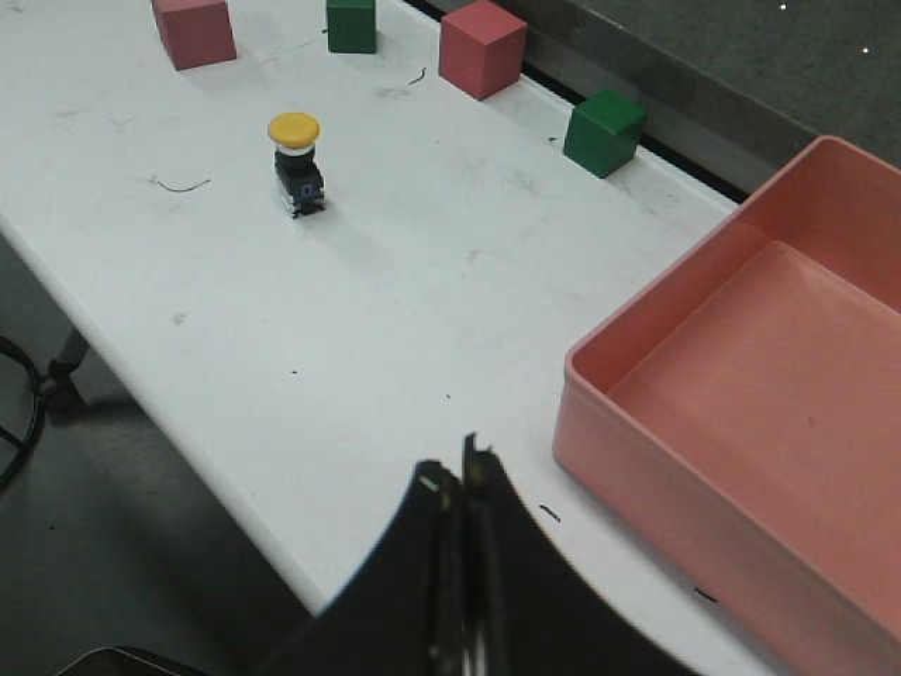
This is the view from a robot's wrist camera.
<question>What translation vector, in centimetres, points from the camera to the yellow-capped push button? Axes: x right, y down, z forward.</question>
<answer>-11.4, -14.2, 51.6</answer>
